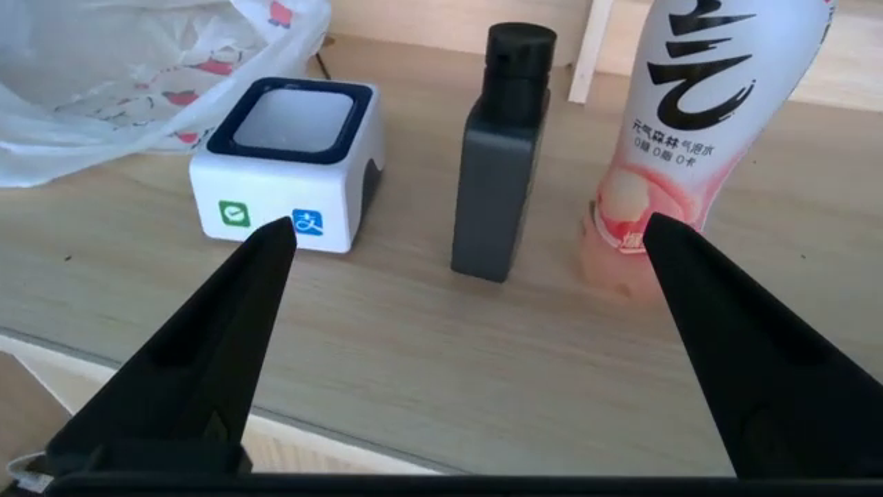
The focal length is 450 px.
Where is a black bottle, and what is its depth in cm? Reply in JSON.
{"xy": [507, 116], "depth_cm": 20.4}
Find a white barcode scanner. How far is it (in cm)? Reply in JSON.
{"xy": [290, 160], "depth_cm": 26.1}
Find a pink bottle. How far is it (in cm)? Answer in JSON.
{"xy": [727, 53], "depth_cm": 17.1}
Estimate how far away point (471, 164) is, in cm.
22.1
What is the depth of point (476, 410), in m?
0.23
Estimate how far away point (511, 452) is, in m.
0.21
